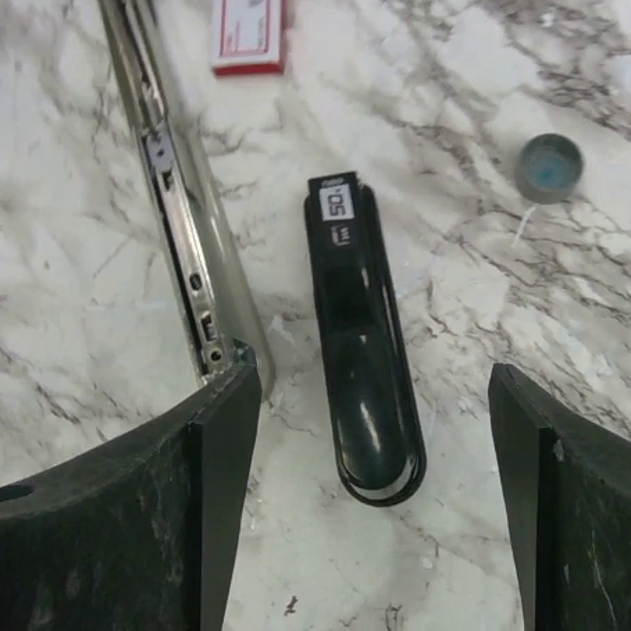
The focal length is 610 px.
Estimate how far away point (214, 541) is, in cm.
10.9
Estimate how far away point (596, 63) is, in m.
0.326
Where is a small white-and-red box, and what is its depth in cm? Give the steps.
Position in the image: (253, 6)
Opposite edges: (213, 18), (283, 20)
Apparent size = sqrt((283 - 213)^2 + (20 - 18)^2) = 70 px
Physical size: about 4.0 cm
Depth = focal length * physical size / apparent size = 610 * 4.0 / 70 = 34.9 cm
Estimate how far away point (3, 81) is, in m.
0.344
